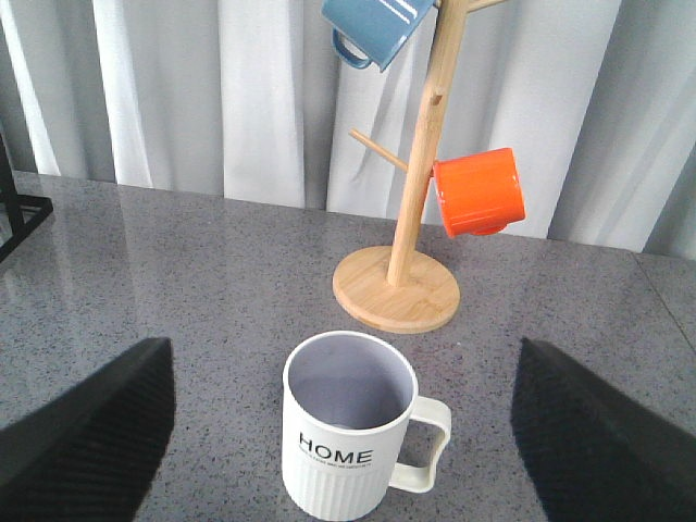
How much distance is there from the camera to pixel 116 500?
91 millimetres

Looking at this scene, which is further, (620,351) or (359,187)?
(359,187)

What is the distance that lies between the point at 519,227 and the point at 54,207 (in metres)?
0.56

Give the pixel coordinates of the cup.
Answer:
(353, 429)

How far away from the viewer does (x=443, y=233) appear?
2.191ft

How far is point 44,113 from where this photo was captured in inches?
25.22

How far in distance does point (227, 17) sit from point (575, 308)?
48.1 centimetres

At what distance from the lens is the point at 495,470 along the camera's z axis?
399 mm

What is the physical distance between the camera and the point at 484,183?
1.509 ft

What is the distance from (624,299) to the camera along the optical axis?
59.3 cm

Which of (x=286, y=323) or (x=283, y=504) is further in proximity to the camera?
(x=286, y=323)

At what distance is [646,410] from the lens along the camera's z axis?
3.38 inches

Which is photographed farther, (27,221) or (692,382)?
(27,221)

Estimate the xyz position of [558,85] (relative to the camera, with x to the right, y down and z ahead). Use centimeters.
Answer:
(22.2, -16.9, 56.1)

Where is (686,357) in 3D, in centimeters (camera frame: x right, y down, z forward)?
(33.3, 10.6, 52.6)

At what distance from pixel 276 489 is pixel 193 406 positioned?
96mm

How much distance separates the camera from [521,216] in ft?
1.56

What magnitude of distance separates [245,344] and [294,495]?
15.4 cm
